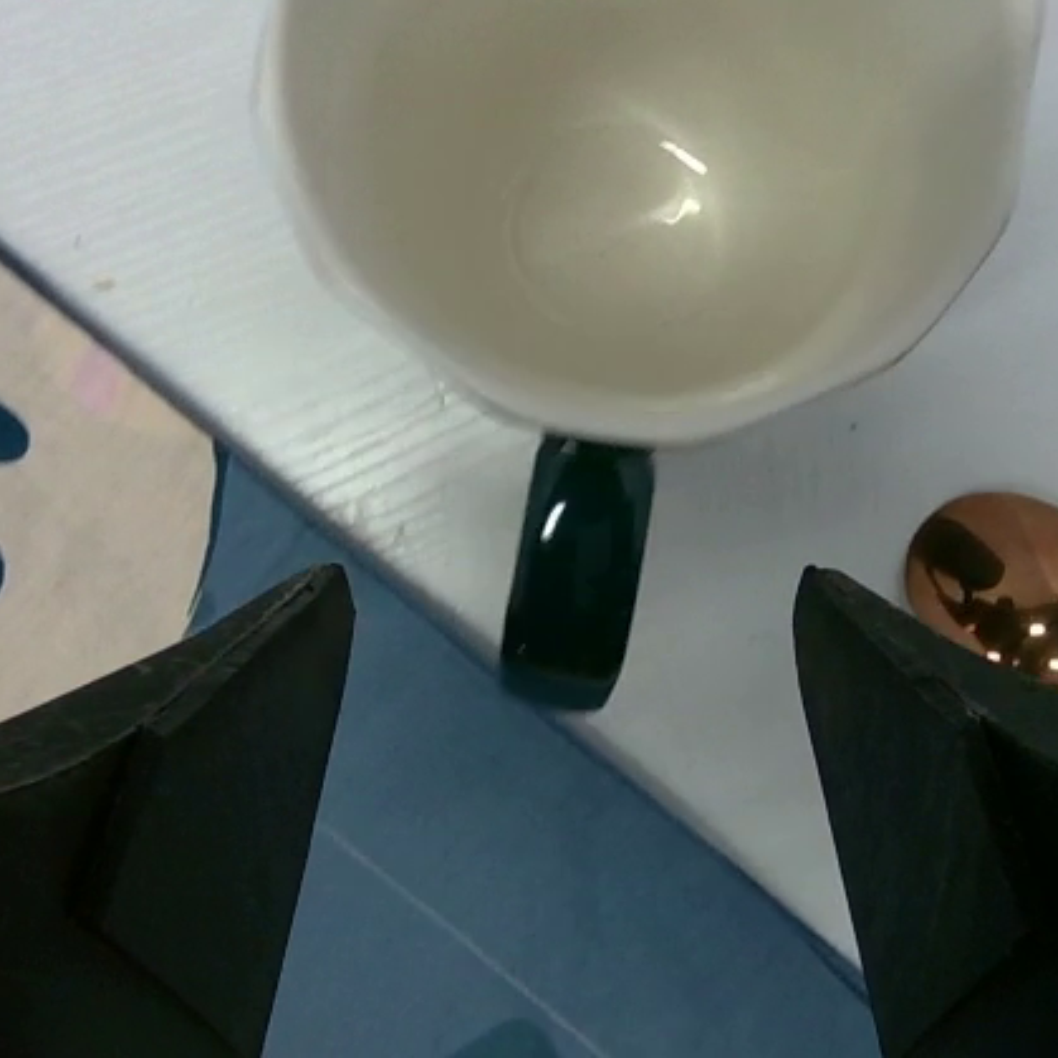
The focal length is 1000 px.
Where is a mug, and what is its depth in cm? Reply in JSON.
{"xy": [652, 127], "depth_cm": 19.8}
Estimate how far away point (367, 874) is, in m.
0.21
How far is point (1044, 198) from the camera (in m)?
0.21
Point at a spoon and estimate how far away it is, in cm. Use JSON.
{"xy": [1031, 599], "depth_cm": 20.8}
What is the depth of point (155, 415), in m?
0.21
